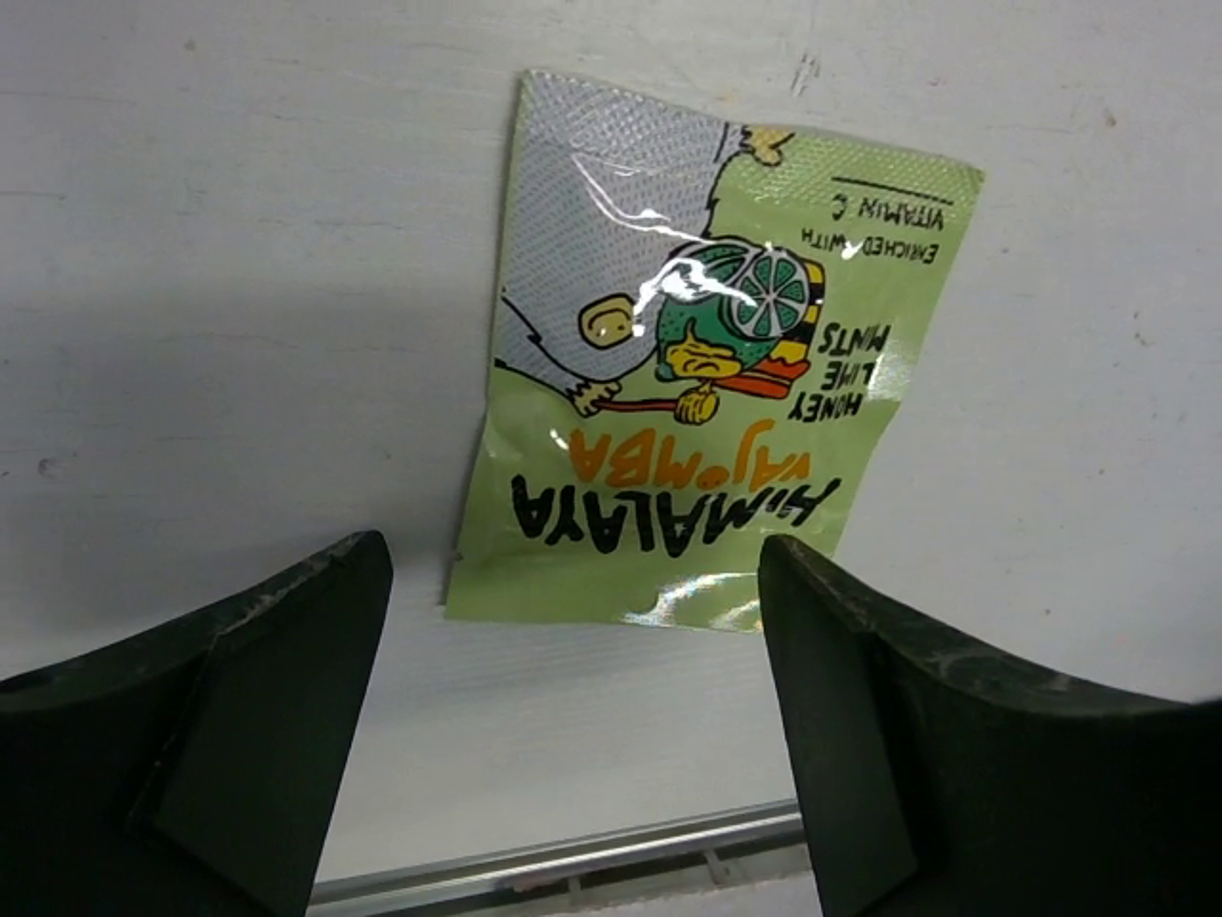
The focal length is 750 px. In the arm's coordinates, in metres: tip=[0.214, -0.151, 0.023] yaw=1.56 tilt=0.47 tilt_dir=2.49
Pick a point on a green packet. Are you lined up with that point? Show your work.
Green packet: pixel (718, 287)
Where the gripper would land: (562, 535)
Gap right in the picture ≈ 0.029 m
Gap up in the picture ≈ 0.050 m
Picture right, in the arm's axes = (cos(yaw), sin(yaw)) = (cos(1.56), sin(1.56)) = (0.011, 1.000)
Picture up, in the arm's axes = (-sin(yaw), cos(yaw)) = (-1.000, 0.011)
Move = gap right × picture right + gap up × picture up = 0.029 × (0.011, 1.000) + 0.050 × (-1.000, 0.011) = (-0.050, 0.030) m
Goal = tip + move = (0.214, -0.151) + (-0.050, 0.030) = (0.164, -0.121) m
Distance to move = √((-0.050)² + 0.030²) = 0.058 m
Lined up (within 0.02 m)? 0.058 ≥ 0.02, so no
